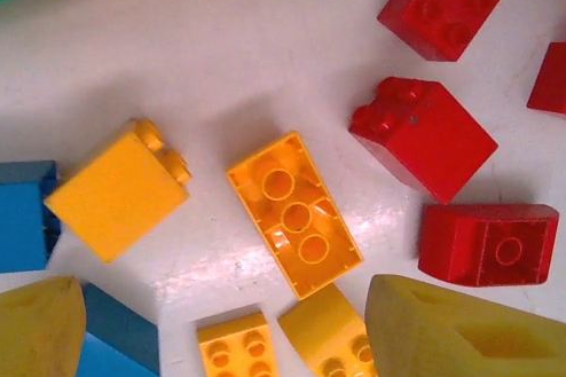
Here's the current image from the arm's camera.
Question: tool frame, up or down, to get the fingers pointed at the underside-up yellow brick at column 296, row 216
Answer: down

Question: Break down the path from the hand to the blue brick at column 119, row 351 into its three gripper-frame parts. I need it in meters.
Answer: 0.038 m left, then 0.072 m down, then 0.044 m forward

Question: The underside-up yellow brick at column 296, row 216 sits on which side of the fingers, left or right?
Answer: right

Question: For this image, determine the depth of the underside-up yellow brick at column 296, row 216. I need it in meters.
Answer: 0.179 m

